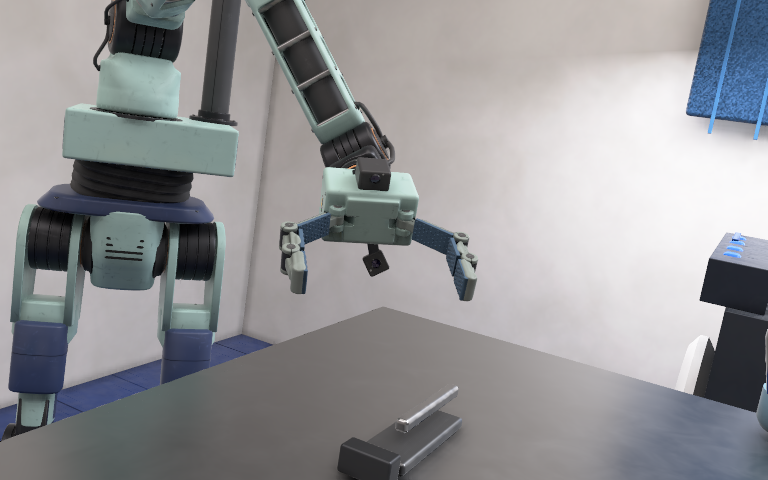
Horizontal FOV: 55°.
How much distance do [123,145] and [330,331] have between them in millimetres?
474

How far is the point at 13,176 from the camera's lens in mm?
2307

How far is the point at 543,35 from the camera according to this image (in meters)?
2.770

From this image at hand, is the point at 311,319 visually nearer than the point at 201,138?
No

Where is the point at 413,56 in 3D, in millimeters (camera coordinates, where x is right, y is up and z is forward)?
(122, 759, 3025)

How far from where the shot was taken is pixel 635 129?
2645 millimetres

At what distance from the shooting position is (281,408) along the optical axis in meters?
0.739

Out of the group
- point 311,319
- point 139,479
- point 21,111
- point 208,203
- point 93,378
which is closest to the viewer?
point 139,479

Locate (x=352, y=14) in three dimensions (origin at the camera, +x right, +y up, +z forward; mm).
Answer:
(-135, 969, 3140)

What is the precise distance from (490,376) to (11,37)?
195.5 cm

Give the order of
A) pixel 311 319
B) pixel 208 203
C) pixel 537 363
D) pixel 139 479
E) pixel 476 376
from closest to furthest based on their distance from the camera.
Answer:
pixel 139 479
pixel 476 376
pixel 537 363
pixel 208 203
pixel 311 319

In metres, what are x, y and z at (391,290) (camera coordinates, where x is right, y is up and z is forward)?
(0.032, -0.219, 3.164)

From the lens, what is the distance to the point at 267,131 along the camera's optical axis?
11.143 feet

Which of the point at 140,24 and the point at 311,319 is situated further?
the point at 311,319

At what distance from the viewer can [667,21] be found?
8.419 feet

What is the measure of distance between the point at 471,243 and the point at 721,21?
1.197 metres

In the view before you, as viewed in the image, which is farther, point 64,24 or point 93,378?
point 93,378

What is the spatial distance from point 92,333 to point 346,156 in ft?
7.282

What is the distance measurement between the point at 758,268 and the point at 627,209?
1279 mm

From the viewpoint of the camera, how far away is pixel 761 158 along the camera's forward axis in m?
2.467

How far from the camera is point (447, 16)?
2.941 metres

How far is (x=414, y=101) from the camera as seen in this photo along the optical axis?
9.972 feet

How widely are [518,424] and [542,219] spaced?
2113 millimetres
